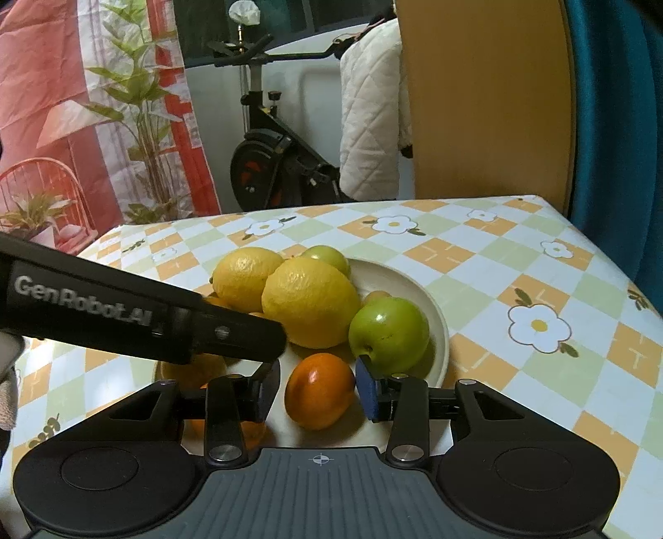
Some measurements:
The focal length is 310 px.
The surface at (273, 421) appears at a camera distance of 16.9cm.
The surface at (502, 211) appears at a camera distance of 36.5cm.
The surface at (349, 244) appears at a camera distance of 34.5cm.
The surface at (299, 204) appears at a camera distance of 127.6cm.
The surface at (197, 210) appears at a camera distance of 113.3cm.
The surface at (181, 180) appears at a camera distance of 104.2cm.
